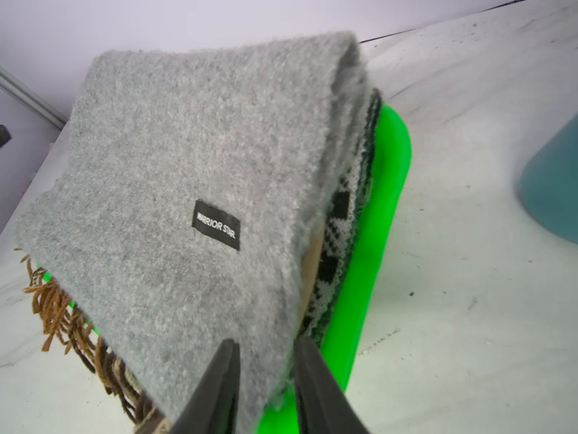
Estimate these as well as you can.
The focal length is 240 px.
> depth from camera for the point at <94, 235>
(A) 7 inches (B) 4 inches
(A) 7 inches
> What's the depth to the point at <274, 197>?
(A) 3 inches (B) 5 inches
(B) 5 inches
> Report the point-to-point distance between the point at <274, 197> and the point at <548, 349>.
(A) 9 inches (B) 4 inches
(A) 9 inches
